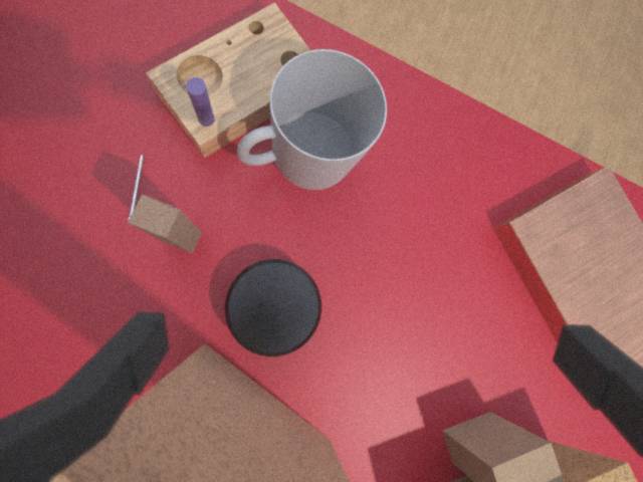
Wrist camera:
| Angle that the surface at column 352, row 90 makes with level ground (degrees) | 87° |
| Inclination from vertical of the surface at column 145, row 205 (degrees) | 90° |
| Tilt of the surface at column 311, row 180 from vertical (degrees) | 3° |
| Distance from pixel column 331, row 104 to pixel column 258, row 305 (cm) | 20.7cm |
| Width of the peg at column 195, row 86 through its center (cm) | 1.5cm |
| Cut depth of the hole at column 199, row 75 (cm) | 1.4cm |
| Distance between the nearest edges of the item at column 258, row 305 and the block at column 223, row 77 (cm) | 11.8cm |
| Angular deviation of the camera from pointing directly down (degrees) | 12° |
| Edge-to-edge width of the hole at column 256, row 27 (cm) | 1.5cm |
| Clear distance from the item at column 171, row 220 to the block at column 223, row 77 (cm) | 6.9cm |
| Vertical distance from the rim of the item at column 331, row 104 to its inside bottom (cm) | 9.3cm |
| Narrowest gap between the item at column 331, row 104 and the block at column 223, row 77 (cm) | 1.0cm |
